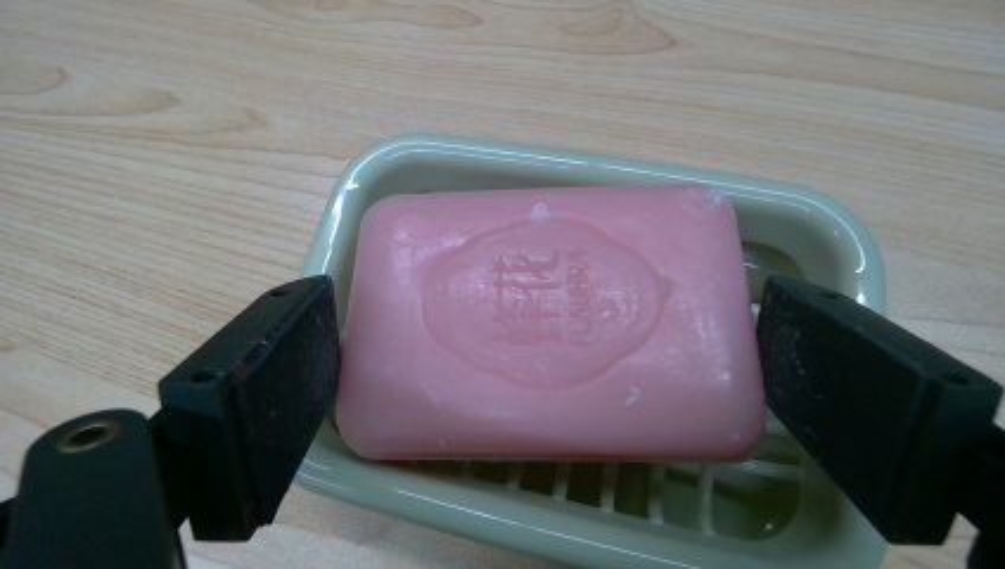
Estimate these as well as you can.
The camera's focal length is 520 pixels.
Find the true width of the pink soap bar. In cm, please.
roughly 5.1cm

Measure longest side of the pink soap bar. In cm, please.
roughly 7.3cm

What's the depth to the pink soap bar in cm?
roughly 9.3cm

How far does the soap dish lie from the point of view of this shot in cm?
roughly 10.2cm

